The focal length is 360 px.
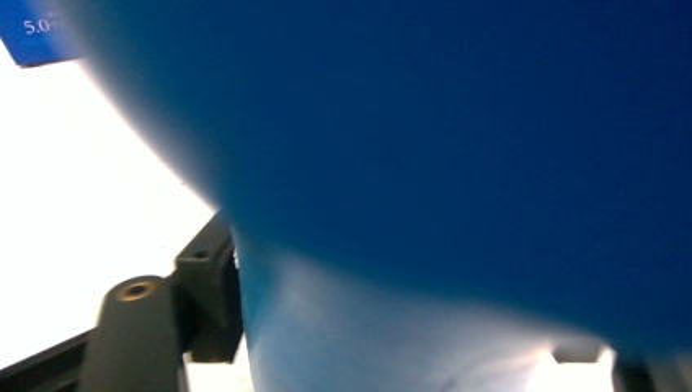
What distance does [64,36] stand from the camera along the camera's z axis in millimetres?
316

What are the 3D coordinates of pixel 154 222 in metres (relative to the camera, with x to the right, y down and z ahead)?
(-0.104, 0.015, 0.192)

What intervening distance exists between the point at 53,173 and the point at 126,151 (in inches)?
1.65

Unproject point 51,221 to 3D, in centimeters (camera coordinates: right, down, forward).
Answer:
(-15.8, 1.4, 18.9)

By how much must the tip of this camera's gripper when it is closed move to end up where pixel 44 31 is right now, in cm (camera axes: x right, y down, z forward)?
(-27.0, -14.9, 19.4)

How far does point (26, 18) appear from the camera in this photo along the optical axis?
0.969ft

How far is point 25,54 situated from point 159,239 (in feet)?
0.864

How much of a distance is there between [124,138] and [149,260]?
0.382 ft

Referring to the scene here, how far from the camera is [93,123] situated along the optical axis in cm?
25.7

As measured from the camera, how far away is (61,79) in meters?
0.303

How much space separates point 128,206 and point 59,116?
0.413 feet

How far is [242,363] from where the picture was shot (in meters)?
0.135

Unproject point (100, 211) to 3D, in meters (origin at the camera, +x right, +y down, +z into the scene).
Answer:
(-0.136, 0.009, 0.196)

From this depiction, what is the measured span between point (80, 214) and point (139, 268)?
0.187 ft

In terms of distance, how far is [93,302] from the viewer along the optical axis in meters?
0.157

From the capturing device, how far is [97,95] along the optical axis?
286mm

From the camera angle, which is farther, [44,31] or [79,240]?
[44,31]

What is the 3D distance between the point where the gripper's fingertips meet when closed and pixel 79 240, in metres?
0.162

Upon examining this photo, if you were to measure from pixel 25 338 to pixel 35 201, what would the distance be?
0.089 m

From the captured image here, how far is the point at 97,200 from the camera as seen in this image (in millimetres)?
202

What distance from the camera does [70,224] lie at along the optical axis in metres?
0.188
